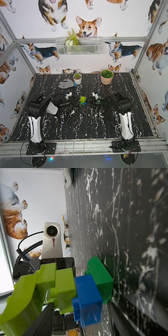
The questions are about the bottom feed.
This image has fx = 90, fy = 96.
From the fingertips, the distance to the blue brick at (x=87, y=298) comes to 2.1 cm.
